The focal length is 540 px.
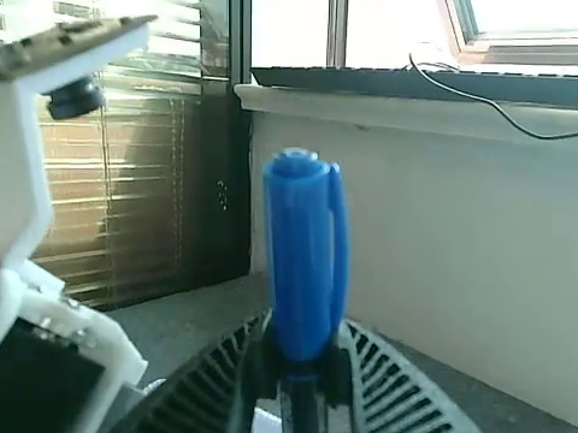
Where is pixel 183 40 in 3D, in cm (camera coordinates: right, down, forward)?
(-13.2, -22.4, 70.8)

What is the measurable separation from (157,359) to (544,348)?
0.375m

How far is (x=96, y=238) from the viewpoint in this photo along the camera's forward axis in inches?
27.49

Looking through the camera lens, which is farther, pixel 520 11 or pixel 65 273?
pixel 520 11

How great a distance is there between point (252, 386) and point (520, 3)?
910 millimetres

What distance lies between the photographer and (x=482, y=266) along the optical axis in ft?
1.621

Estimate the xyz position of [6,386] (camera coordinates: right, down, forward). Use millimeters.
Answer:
(-57, 35, 115)

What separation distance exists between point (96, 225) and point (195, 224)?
4.97 inches

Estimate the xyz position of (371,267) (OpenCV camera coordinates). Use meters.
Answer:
(0.093, 0.058, 0.606)

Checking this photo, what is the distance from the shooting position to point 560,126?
38.2cm

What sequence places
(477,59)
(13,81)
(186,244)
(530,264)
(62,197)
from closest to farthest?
(13,81), (530,264), (62,197), (186,244), (477,59)

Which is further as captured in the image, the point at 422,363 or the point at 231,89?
the point at 231,89

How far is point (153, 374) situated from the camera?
1.763 ft

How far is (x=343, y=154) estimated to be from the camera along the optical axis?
0.612m

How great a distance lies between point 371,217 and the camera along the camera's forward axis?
1.950 feet

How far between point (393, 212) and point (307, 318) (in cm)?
47.0

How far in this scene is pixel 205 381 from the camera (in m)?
0.103

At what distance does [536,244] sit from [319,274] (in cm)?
39.8

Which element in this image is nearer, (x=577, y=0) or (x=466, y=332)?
(x=466, y=332)

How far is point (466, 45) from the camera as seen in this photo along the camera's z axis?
0.943m

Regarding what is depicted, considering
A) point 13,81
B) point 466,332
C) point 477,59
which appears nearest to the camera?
point 13,81

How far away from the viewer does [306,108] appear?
0.612m

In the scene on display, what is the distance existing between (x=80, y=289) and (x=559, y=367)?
1.806 ft
